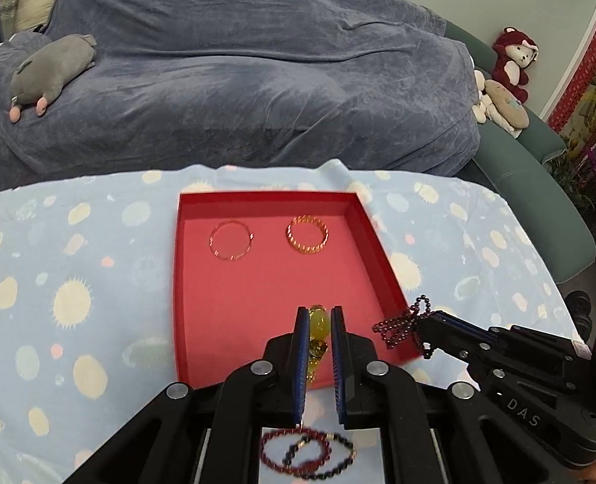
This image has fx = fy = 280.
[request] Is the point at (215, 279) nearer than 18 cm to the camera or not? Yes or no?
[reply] No
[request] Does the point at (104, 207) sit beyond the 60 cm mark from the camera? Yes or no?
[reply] No
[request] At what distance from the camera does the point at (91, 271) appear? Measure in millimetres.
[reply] I'd say 274 mm.
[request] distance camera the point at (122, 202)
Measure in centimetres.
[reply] Somewhere near 34.8 cm.
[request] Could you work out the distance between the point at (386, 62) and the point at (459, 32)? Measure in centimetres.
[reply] They're about 89.9 cm apart.
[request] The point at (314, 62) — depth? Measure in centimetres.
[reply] Roughly 100.7 cm from the viewpoint.
